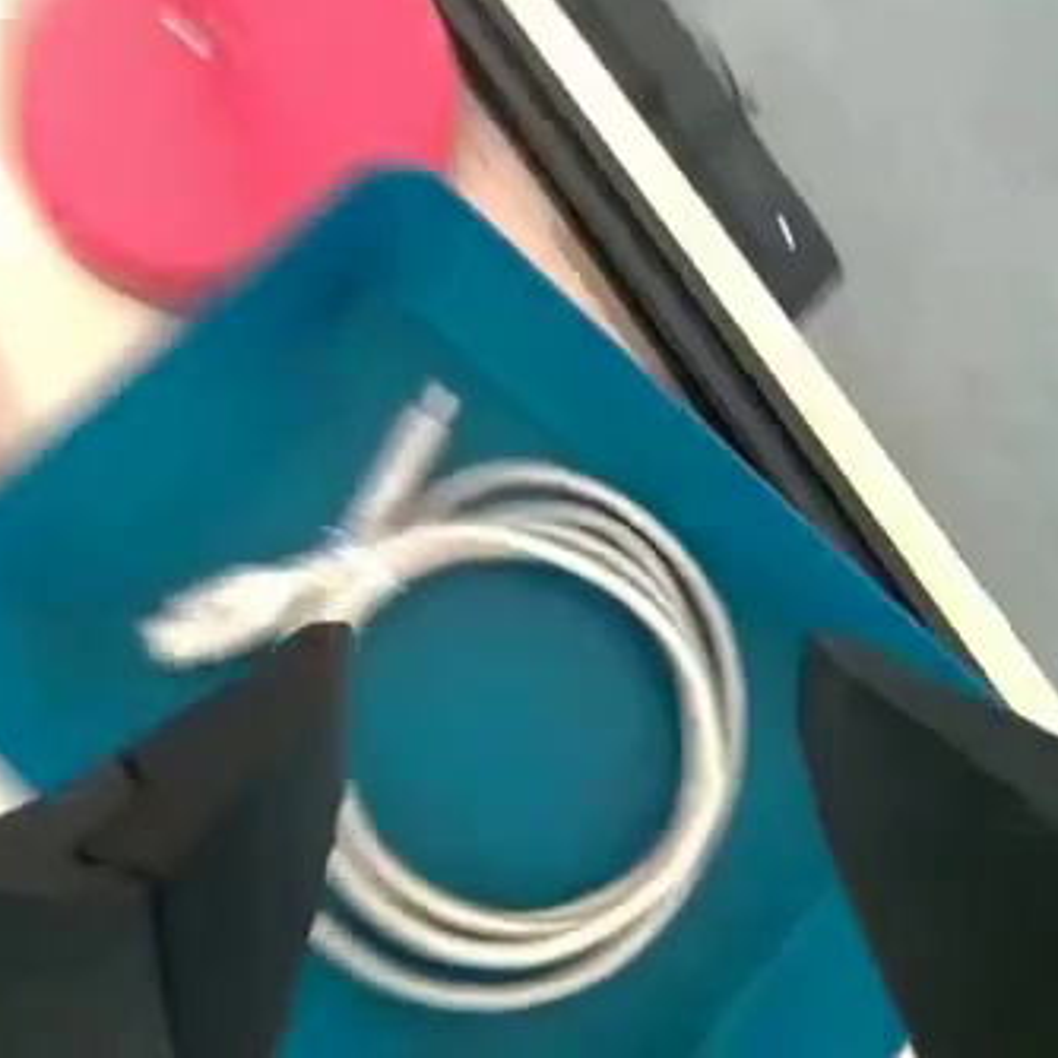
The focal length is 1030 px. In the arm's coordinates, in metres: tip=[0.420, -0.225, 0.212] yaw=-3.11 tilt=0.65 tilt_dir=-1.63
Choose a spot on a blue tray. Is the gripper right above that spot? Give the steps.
Blue tray: at (517, 707)
Where the gripper would land: (468, 750)
Offset right in the picture ≈ 0.015 m
Offset up in the picture ≈ 0.013 m
Picture right, in the arm's axes = (cos(yaw), sin(yaw)) = (cos(-3.11), sin(-3.11)) = (-1.000, -0.032)
Picture up, in the arm's axes = (-sin(yaw), cos(yaw)) = (0.032, -1.000)
Move = offset right × picture right + offset up × picture up = 0.015 × (-1.000, -0.032) + 0.013 × (0.032, -1.000) = (-0.015, -0.013) m
New position = tip + move = (0.420, -0.225) + (-0.015, -0.013) = (0.405, -0.238) m
Distance to move = √((-0.015)² + (-0.013)²) = 0.01985 m
Lined up (within 0.02 m)? 0.01985 < 0.02, so yes
